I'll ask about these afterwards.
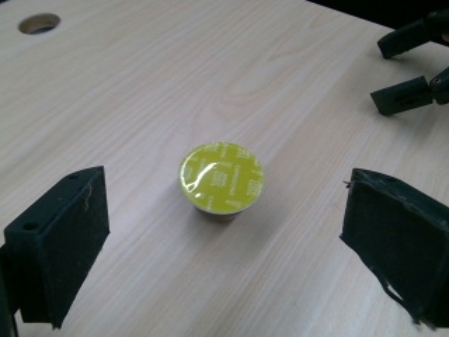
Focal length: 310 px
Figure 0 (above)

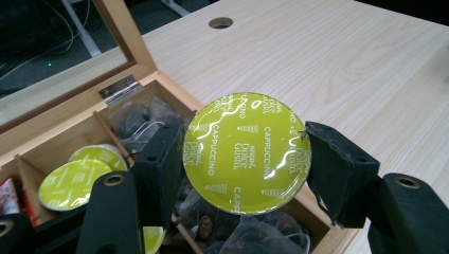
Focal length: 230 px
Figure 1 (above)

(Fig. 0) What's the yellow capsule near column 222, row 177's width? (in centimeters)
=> 5.2 centimeters
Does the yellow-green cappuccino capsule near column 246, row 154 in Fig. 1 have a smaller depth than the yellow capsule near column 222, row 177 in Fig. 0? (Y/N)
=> Y
